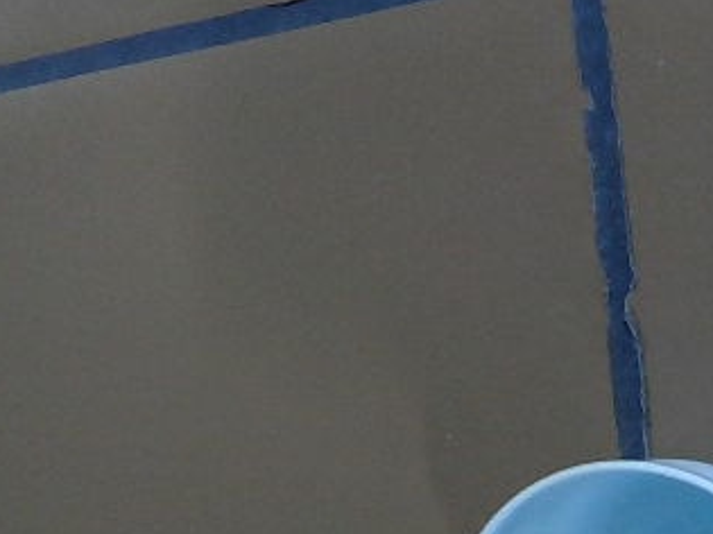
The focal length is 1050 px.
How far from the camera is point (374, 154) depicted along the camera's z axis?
1.048 feet

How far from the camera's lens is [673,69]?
281 millimetres

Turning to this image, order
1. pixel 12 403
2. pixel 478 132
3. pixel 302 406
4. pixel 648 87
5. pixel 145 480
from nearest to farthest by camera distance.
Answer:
pixel 648 87 < pixel 478 132 < pixel 302 406 < pixel 145 480 < pixel 12 403

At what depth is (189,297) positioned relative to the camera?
346mm

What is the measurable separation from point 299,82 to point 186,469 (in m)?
0.128

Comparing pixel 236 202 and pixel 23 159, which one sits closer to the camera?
pixel 236 202

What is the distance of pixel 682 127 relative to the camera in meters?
0.279

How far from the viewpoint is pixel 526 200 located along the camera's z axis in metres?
0.298

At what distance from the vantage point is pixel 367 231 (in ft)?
1.048

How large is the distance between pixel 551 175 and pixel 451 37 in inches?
2.07

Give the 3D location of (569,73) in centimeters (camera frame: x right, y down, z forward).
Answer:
(6.1, -5.5, 29.4)

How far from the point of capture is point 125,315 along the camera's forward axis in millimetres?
356

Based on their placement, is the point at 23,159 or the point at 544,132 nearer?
the point at 544,132

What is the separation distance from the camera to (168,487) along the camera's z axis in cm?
34.6

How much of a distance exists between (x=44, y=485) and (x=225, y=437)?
0.072m

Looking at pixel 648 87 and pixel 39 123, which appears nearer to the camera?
pixel 648 87

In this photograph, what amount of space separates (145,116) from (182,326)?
71 millimetres

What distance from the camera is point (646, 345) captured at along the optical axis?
281 mm

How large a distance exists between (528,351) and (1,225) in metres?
0.195

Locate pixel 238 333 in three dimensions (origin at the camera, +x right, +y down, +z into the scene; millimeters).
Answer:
(-37, 21, 337)

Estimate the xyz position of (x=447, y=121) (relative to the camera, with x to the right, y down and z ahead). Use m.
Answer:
(0.027, -0.043, 0.310)

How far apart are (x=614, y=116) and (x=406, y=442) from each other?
113 mm

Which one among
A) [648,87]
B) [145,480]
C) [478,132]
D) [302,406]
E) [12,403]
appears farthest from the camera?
[12,403]
